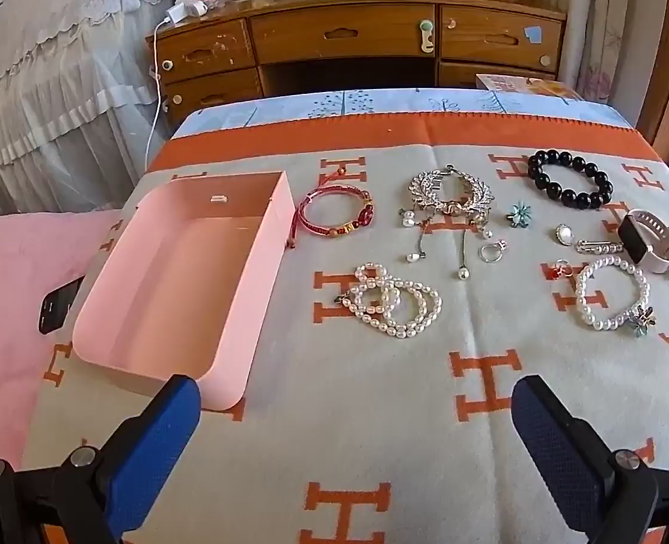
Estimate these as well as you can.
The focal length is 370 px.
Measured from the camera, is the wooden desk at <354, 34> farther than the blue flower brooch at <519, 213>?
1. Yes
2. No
1.
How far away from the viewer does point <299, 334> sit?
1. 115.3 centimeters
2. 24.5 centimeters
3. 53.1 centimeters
2.
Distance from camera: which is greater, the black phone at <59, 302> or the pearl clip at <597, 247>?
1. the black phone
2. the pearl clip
1.
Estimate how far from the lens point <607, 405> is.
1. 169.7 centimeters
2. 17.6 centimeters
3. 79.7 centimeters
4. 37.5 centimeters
2.
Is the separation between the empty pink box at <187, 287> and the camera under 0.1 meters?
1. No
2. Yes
1.
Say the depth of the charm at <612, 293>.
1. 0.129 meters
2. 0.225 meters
2.
